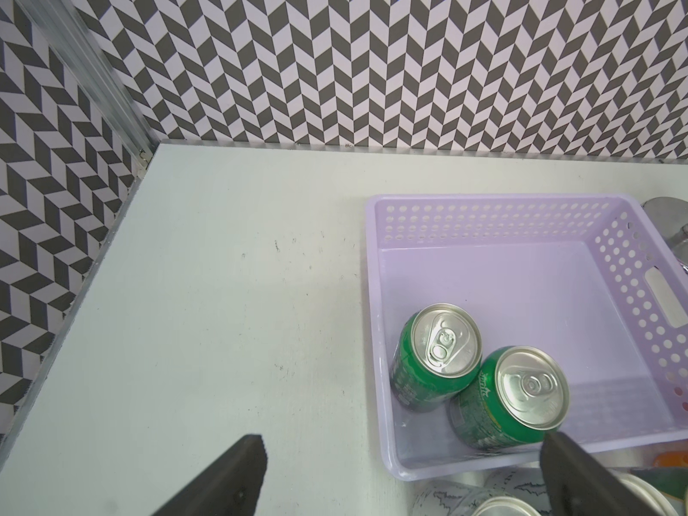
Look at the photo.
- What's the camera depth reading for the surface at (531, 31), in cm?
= 37.6
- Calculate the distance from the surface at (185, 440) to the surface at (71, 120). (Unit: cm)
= 39.0
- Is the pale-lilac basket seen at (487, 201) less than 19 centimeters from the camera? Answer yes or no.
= No.
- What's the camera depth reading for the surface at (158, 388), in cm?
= 31.1
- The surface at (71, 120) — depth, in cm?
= 42.1
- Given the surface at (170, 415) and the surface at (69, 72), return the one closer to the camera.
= surface at (170, 415)
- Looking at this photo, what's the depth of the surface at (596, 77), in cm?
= 40.7
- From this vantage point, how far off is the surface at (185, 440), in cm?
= 28.4
